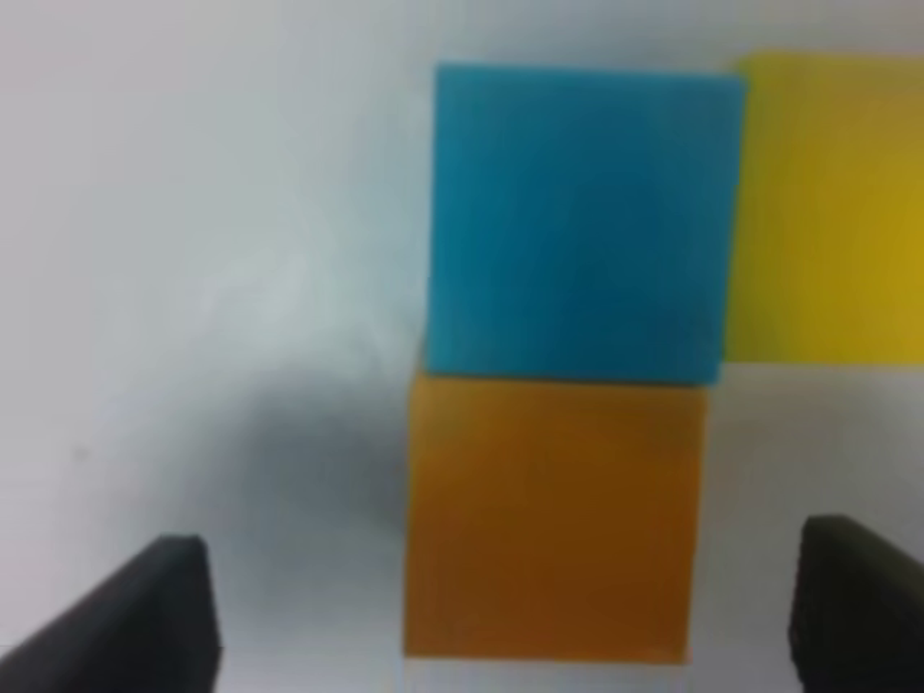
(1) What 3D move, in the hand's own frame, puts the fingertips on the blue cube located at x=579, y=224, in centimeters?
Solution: 1.3 centimetres right, 4.5 centimetres up and 1.0 centimetres forward.
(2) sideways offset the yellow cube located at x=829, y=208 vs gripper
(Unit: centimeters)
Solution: For the yellow cube located at x=829, y=208: 4.9 centimetres right.
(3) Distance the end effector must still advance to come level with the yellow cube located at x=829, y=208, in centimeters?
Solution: About 2.1 centimetres.
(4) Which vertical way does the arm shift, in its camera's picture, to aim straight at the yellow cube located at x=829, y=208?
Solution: Up, toward the yellow cube located at x=829, y=208.
